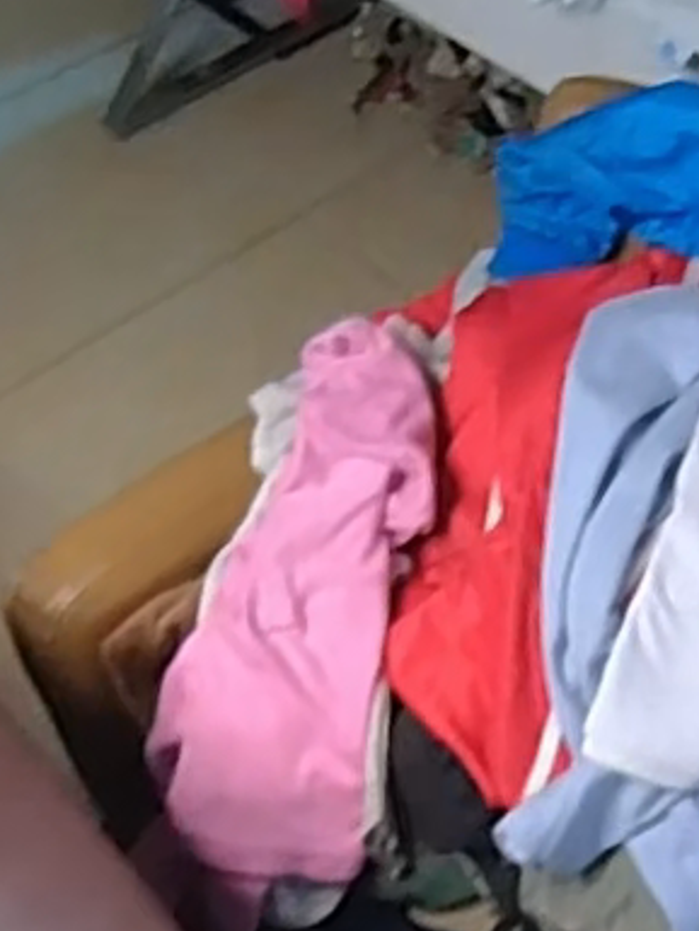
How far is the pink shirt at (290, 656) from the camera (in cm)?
96.4
